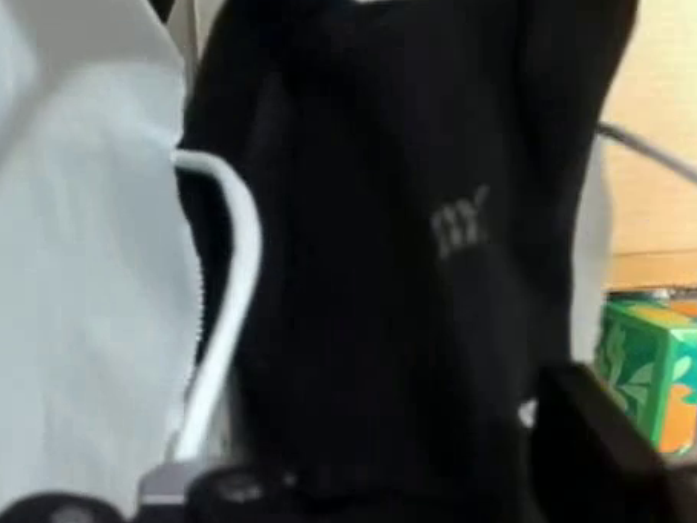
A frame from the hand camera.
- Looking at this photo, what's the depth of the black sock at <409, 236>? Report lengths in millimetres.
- 170 millimetres, roughly.
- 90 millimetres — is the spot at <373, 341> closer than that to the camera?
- No
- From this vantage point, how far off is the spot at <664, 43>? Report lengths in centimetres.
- 66.0 centimetres.
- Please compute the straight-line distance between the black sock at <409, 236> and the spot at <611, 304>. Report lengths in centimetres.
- About 48.9 centimetres.
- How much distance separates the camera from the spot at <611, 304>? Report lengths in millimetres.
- 639 millimetres.
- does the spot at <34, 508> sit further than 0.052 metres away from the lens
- Yes
